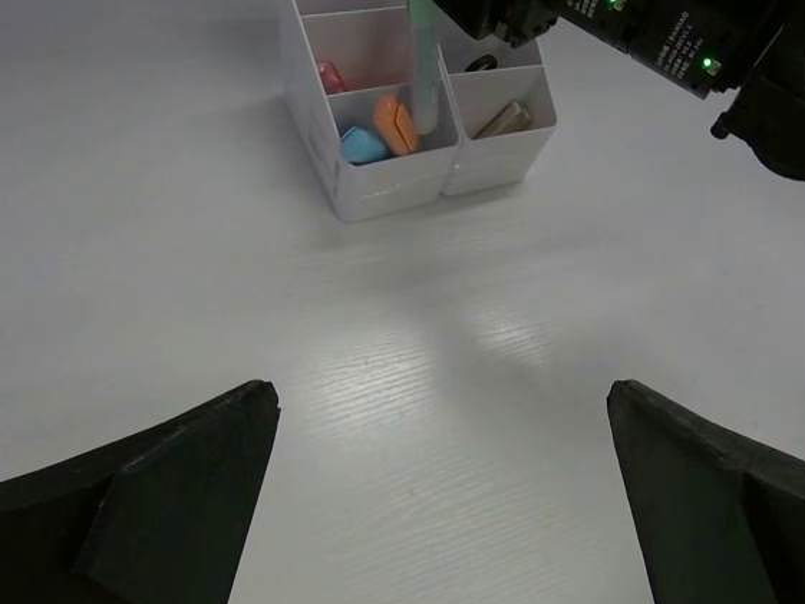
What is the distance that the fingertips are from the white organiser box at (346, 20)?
34.6 cm
